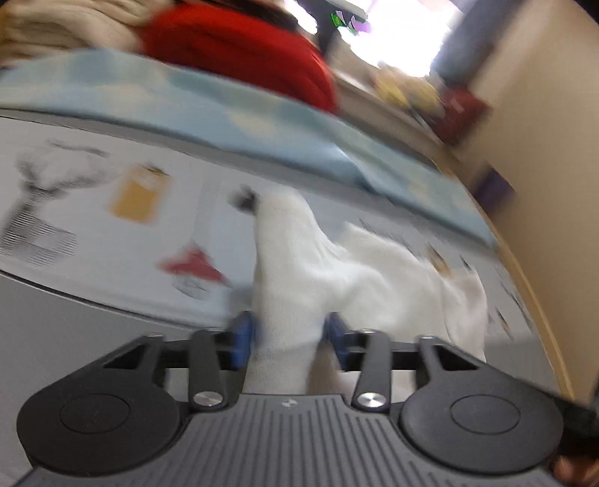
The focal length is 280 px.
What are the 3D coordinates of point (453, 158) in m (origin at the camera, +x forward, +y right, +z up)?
(1.394, 0.941, 0.539)

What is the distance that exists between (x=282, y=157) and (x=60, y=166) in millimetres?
442

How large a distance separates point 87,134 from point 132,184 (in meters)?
0.180

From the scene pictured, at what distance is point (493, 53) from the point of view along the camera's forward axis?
3.692 ft

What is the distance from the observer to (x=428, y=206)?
0.782 metres

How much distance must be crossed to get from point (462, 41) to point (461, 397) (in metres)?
2.223

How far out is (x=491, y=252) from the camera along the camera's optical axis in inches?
34.33

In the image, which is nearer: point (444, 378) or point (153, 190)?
point (444, 378)

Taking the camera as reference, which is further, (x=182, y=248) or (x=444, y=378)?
(x=182, y=248)

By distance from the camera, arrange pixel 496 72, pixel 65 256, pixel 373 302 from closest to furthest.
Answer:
pixel 373 302, pixel 65 256, pixel 496 72

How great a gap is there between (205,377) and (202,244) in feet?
0.980

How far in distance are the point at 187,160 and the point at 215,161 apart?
5.5cm

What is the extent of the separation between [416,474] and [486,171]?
5.373 feet

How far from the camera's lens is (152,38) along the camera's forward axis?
0.495m

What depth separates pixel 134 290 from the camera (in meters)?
0.264

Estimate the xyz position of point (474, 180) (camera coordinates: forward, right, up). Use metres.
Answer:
(1.322, 1.037, 0.400)

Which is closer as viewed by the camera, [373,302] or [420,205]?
[373,302]

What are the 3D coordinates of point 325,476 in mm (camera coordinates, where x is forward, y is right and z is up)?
(39, 6, -41)

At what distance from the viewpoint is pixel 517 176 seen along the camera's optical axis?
1.169 m

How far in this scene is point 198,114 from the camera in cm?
53.9

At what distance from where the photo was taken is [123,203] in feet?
1.084

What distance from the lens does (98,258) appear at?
26.5cm

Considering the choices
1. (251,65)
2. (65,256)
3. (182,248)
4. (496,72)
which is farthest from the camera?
(496,72)
